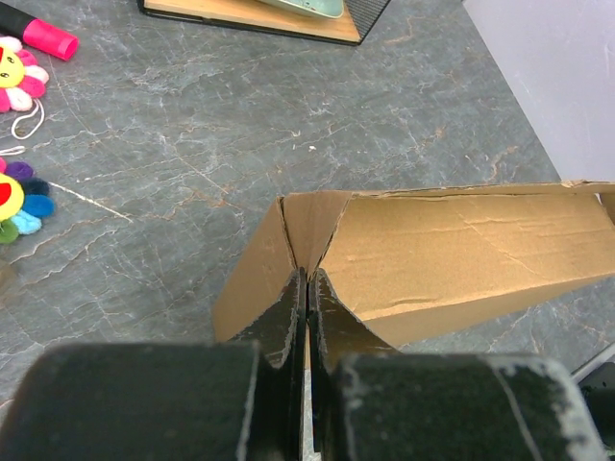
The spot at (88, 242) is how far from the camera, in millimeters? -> Approximately 289 millimeters.
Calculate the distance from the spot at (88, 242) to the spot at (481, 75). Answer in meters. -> Approximately 0.692 meters.
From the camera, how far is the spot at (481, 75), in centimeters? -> Approximately 68.6 centimeters.
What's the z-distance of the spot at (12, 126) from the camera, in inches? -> Approximately 11.6 inches.
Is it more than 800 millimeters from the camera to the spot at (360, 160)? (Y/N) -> N.
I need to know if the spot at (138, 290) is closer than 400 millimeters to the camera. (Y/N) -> Y.
